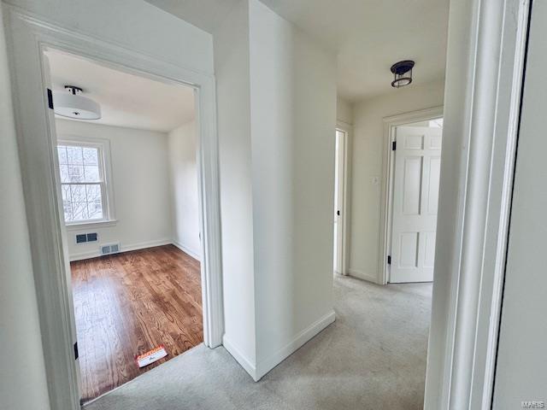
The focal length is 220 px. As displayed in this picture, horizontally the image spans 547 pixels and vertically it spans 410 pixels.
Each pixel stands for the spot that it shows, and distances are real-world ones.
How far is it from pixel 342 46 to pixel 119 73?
6.74ft

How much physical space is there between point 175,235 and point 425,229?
443cm

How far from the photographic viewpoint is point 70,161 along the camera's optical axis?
375cm

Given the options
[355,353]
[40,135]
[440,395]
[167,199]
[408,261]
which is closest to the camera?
[440,395]

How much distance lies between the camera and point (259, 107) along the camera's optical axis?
1377 mm

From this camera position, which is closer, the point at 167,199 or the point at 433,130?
the point at 433,130

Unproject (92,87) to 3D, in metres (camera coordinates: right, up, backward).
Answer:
(-1.96, 1.28, -2.44)

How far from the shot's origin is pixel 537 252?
1.29 feet

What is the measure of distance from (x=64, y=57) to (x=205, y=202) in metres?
1.72

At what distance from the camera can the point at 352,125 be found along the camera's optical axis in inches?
115

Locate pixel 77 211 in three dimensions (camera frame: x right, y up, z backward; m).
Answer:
(-3.38, -0.11, -3.87)

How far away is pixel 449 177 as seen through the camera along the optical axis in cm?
46

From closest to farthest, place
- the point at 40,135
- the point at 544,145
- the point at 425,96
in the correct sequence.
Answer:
the point at 544,145, the point at 40,135, the point at 425,96

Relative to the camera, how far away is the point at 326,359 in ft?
5.49

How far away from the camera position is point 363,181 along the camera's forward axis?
2.90 m

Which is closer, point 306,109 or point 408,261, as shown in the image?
point 306,109

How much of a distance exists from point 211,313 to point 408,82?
260cm

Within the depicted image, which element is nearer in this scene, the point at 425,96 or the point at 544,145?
the point at 544,145

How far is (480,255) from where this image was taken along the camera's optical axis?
42 centimetres

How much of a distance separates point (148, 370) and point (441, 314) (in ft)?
6.34

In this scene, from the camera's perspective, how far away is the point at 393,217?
9.00 feet

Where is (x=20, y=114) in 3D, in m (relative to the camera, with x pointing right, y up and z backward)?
(-1.16, 0.41, -1.03)

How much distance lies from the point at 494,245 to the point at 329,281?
69.4 inches
